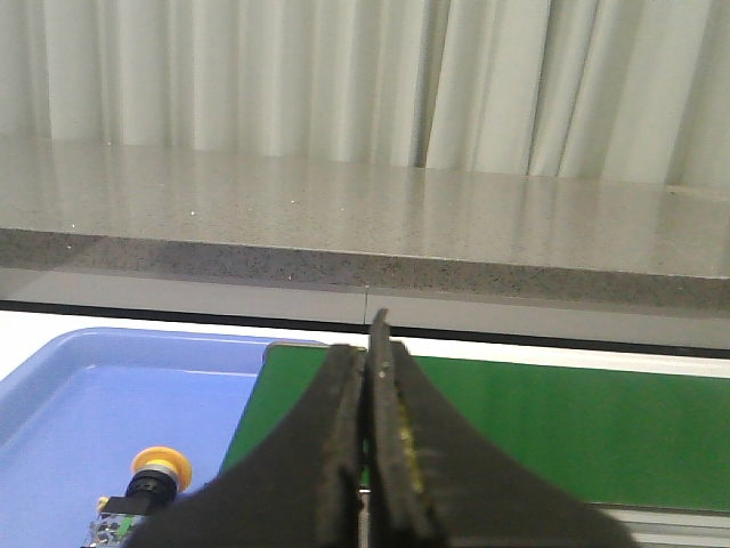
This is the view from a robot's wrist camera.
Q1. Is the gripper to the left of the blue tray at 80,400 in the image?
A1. No

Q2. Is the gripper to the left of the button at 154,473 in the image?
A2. No

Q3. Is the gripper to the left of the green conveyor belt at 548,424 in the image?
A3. Yes

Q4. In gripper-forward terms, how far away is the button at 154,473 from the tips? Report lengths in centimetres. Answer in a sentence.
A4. Counting only the direction the gripper points, the button at 154,473 is ahead of the jaw tips by 18.4 centimetres.

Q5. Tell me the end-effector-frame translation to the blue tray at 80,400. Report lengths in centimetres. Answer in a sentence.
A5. In the end effector's own frame, reaching the blue tray at 80,400 takes a move of 22.6 centimetres left, 20.2 centimetres down and 29.4 centimetres forward.

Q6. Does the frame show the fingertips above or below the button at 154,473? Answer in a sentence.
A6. The fingertips appear above the button at 154,473 in the frame.

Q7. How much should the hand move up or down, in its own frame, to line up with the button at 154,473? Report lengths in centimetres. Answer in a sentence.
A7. For the arm to point straight at the button at 154,473, its up/down shift in the gripper frame is 17.9 centimetres down.

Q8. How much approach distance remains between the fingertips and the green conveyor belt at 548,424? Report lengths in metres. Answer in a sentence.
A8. Looking down the gripper's axis, the fingertips are behind the green conveyor belt at 548,424 by 0.200 metres.

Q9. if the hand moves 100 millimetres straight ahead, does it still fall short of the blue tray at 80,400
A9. Yes

